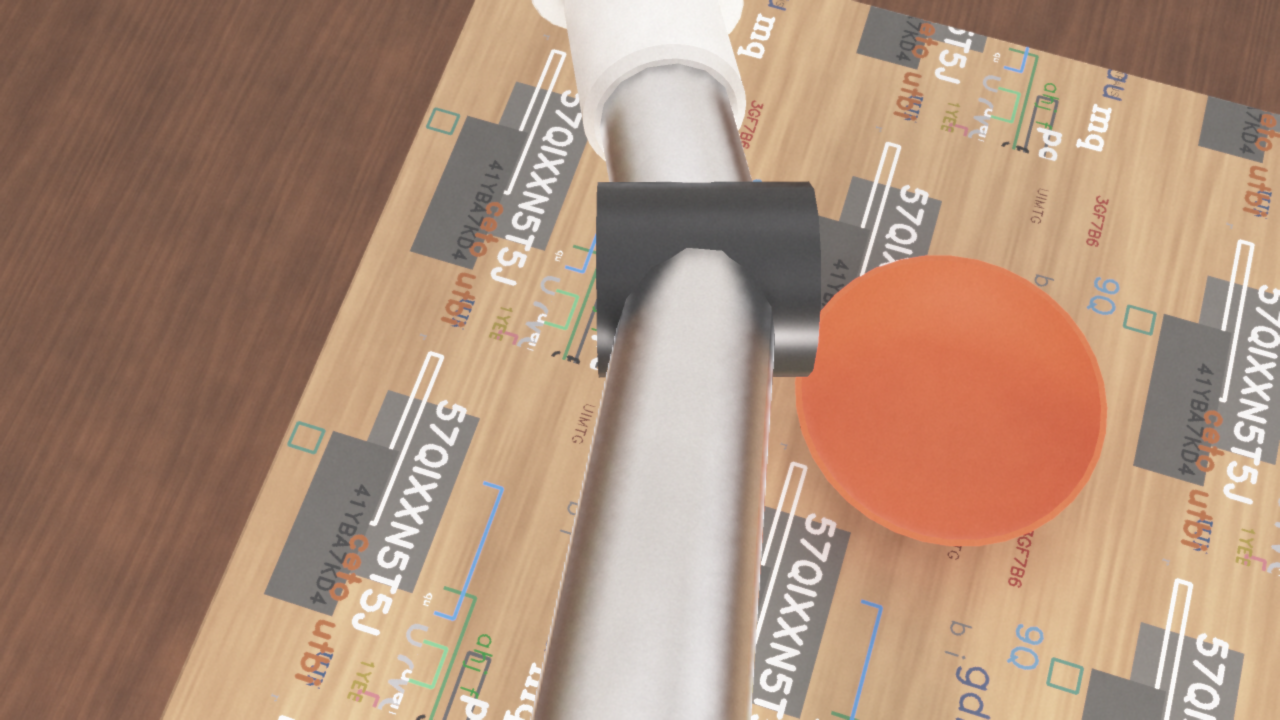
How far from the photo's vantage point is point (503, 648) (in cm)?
69.6

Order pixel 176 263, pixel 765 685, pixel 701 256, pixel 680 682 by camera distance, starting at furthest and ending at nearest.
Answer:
1. pixel 176 263
2. pixel 765 685
3. pixel 701 256
4. pixel 680 682

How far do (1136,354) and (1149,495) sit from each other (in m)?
0.076

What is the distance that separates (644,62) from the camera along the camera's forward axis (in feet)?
1.405

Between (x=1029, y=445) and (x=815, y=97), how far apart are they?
0.227 m

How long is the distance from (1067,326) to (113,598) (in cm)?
99.8

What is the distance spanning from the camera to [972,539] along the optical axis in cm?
67.8

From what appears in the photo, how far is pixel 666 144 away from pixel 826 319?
33.1 cm

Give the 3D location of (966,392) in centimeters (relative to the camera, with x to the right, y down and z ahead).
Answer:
(16.5, 1.6, 74.3)

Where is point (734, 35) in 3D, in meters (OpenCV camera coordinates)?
(0.053, -0.183, 0.828)

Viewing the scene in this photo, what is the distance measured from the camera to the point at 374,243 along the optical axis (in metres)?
0.777

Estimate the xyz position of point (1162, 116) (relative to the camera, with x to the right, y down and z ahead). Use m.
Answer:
(0.288, -0.134, 0.810)

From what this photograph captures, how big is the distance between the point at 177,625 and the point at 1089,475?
960 mm

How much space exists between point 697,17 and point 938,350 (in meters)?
0.351

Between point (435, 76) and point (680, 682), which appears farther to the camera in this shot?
point (435, 76)

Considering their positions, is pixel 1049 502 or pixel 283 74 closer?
pixel 1049 502

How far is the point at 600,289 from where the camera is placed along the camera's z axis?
14.62 inches

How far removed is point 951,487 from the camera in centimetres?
72.4

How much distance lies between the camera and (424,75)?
63.26 inches

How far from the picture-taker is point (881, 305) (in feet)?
2.435

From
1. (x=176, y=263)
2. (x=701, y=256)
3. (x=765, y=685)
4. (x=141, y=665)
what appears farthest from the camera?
(x=176, y=263)

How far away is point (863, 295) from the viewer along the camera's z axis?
0.734m

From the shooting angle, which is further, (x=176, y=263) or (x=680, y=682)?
(x=176, y=263)
